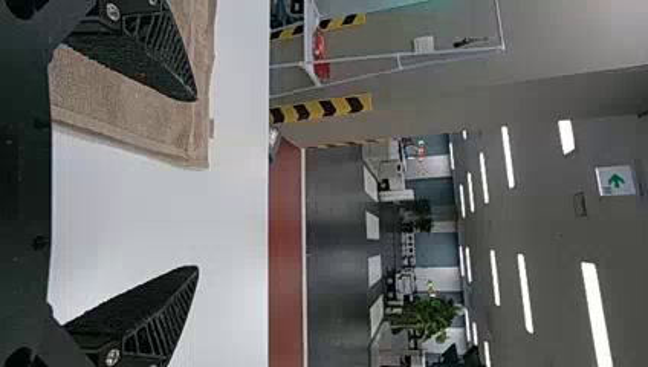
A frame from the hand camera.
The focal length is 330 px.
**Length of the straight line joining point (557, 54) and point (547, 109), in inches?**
20.4 in

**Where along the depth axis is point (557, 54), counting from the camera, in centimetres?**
190.0 cm

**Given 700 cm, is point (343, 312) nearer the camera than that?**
yes

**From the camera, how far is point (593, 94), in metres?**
2.089 m

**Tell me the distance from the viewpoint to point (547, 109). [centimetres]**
231.0 cm

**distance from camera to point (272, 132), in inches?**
87.8 in

